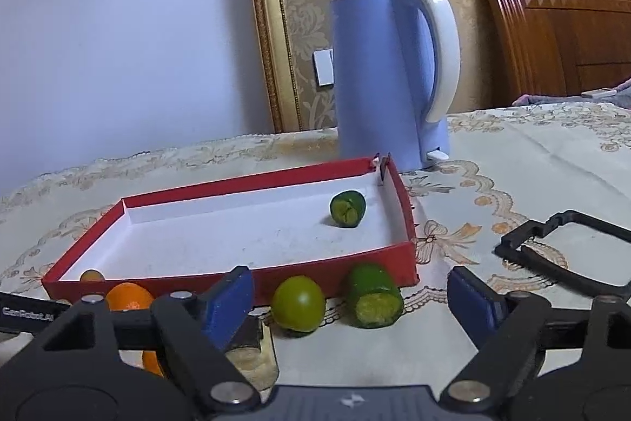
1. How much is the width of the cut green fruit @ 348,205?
32 mm
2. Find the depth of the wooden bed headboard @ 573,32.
1053 mm
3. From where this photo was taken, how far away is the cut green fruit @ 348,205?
360 mm
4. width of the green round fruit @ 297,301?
34 mm
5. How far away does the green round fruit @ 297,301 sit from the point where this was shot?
237 mm
